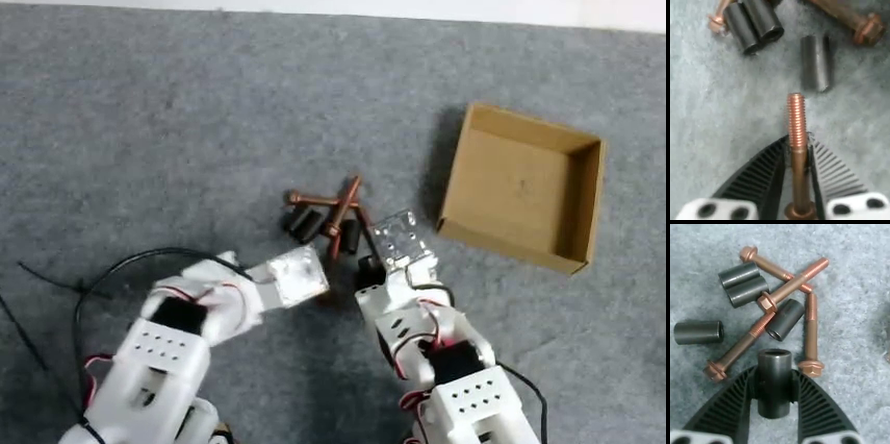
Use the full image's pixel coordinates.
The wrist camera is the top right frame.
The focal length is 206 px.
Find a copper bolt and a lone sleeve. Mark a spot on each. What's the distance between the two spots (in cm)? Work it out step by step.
Copper bolt: pixel (796, 114), depth ≈ 11.3 cm
Lone sleeve: pixel (815, 63), depth ≈ 12.2 cm
Offset in the image plane ≈ 3.2 cm
Depth offset = 12.2 − 11.3 = 0.9 cm
Distance = √(offset in the image plane² + depth offset²) = √(3.2² + 0.9²) = 3.3 cm
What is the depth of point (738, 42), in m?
0.143
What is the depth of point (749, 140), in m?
0.164
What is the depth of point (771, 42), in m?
0.149
